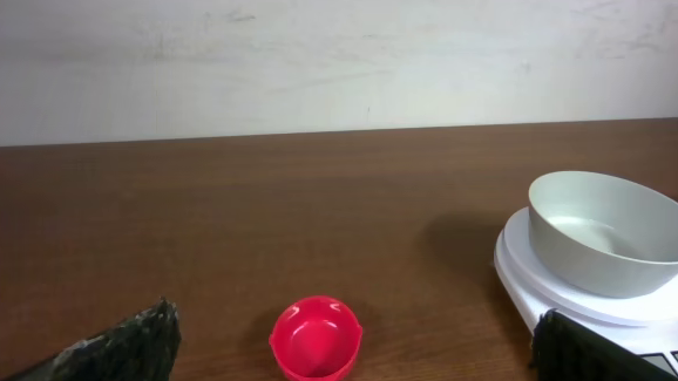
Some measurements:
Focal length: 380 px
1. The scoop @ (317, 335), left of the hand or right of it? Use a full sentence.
With the gripper as reference, the scoop @ (317, 335) sits to the left.
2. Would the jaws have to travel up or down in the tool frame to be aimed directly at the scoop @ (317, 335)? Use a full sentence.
To aim directly at the scoop @ (317, 335), the end effector must shift, in its own frame, down.
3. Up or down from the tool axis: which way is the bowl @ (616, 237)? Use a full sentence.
To aim directly at the bowl @ (616, 237), the end effector must shift, in its own frame, down.
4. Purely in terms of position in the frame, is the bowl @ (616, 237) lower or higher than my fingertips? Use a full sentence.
The bowl @ (616, 237) is higher in the frame.
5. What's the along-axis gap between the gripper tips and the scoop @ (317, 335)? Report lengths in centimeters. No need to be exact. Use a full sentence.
Counting only the direction the gripper points, the scoop @ (317, 335) is ahead of the jaw tips by 13 centimeters.
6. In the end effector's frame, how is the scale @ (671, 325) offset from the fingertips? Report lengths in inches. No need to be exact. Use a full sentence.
In gripper coordinates, the offset from the fingertips to the scale @ (671, 325) is 9 inches to the right, 5 inches down and 5 inches forward.
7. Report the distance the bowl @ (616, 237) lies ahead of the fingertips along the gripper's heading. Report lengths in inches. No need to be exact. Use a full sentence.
Along the tool axis, the bowl @ (616, 237) sits beyond the tool tip by 8 inches.
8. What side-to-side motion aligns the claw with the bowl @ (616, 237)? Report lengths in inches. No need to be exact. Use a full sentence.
Measured sideways from the fingers, the position of the bowl @ (616, 237) is 9 inches to the right.
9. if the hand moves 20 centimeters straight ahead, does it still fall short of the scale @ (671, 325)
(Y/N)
N.
